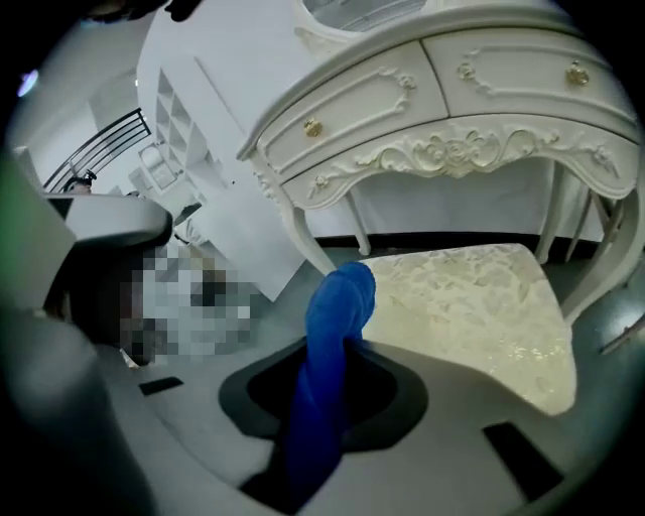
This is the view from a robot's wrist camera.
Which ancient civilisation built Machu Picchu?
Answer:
The Inca
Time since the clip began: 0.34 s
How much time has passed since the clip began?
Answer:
0.34 s
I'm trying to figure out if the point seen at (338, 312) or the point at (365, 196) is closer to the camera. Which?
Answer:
the point seen at (338, 312)
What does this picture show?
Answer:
A gripper with a twisted blue cloth-like item in front of an ornate white dressing table and a pale patterned seat, with shelves and a railing in the background.
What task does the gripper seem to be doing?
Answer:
Handling a twisted blue cloth
